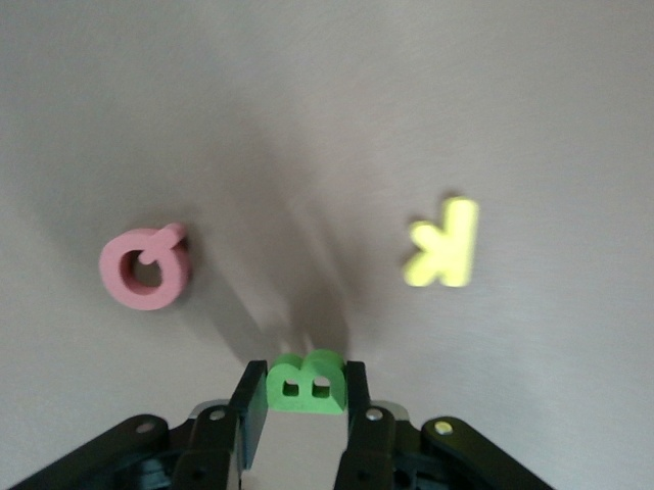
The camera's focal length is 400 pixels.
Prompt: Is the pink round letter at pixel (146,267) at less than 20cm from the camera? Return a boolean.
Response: true

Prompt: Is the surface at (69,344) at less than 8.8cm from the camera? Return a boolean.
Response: false

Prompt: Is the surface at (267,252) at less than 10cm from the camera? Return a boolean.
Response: false

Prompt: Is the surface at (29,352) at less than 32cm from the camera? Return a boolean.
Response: true

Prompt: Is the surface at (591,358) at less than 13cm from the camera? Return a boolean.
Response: false

